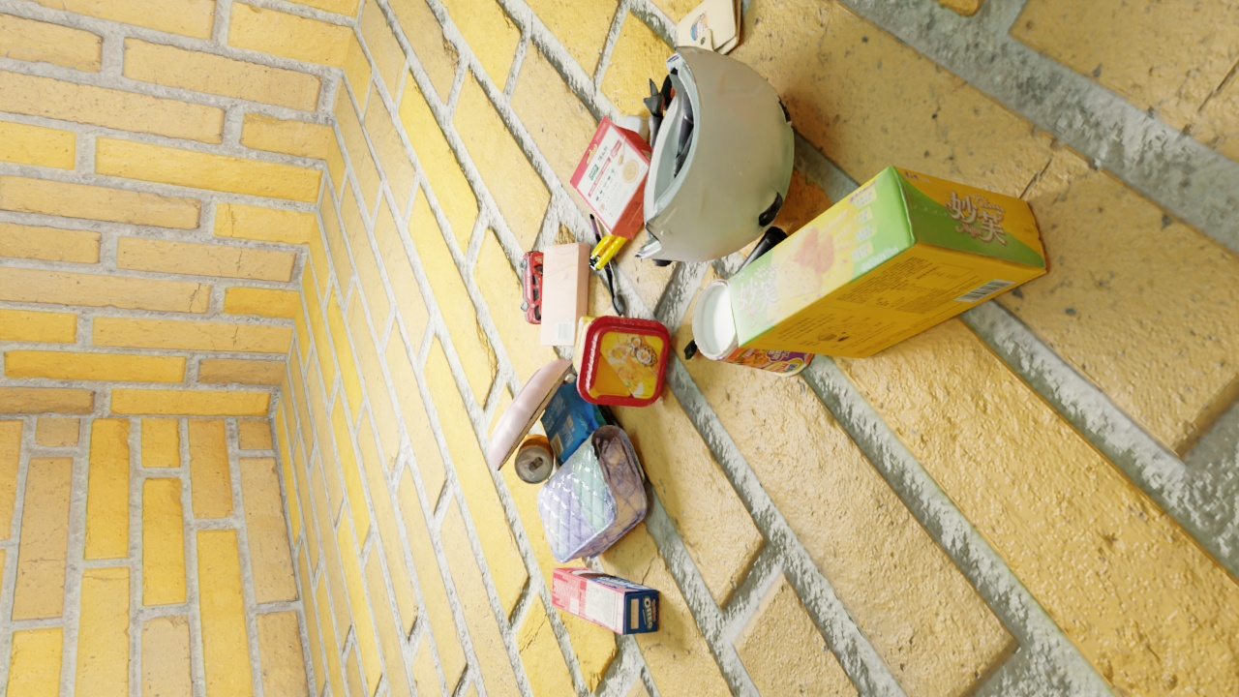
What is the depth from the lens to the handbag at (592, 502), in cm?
123.3
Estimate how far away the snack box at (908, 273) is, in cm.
74.7
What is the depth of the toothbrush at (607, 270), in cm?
129.3
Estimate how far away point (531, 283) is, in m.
1.419
